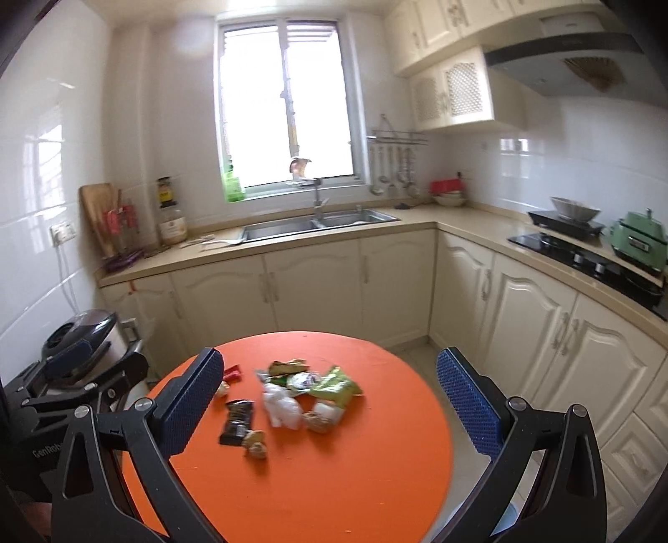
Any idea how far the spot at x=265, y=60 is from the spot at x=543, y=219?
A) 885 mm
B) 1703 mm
B)
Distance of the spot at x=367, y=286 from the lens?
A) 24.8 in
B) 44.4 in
B)
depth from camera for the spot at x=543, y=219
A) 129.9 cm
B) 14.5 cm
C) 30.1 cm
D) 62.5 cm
D)
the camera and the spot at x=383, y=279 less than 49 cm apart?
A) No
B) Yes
A)
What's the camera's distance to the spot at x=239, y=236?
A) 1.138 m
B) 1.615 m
A)
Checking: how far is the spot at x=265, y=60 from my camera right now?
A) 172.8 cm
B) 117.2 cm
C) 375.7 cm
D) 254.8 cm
B)
